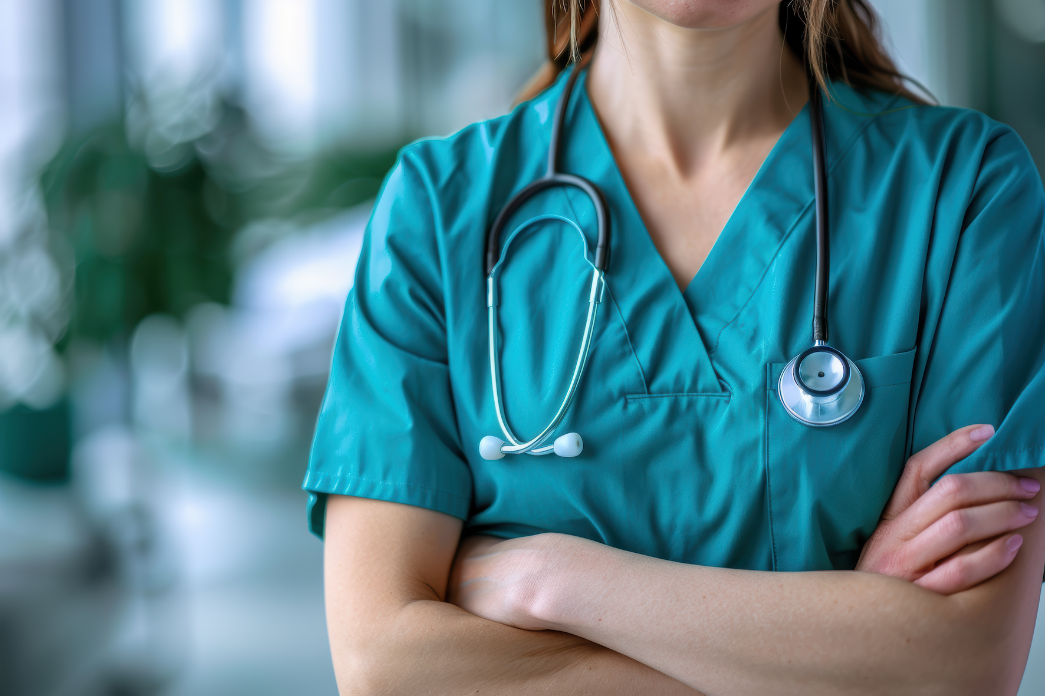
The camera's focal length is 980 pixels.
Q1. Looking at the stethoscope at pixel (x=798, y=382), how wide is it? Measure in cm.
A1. That'd be about 21.1 centimetres.

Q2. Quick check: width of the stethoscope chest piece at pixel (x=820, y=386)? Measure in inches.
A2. Somewhere near 1.8 inches.

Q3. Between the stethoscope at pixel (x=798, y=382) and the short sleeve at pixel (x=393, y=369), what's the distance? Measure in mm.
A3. I'd say 231 millimetres.

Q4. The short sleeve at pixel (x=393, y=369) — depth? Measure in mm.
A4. About 580 millimetres.

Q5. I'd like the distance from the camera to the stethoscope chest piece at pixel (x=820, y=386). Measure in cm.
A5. Around 54.2 centimetres.

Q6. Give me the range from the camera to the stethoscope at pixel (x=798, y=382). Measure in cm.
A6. The camera is 54.0 centimetres from the stethoscope at pixel (x=798, y=382).

